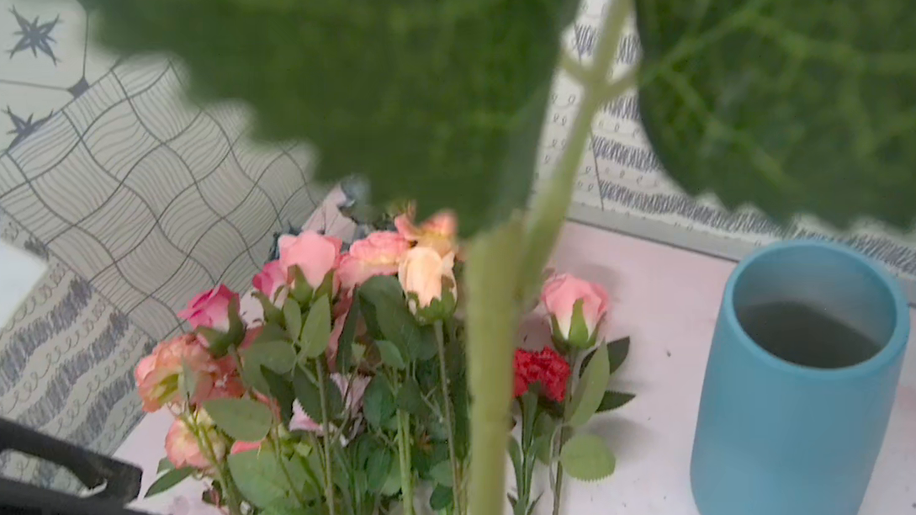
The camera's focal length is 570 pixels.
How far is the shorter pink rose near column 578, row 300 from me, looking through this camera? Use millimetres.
Roughly 478mm from the viewpoint.

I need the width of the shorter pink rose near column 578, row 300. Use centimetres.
5.5cm or so.

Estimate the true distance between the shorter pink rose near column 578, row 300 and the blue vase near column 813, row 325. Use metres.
They're about 0.215m apart.

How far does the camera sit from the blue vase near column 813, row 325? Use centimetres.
It's roughly 28.0cm from the lens.

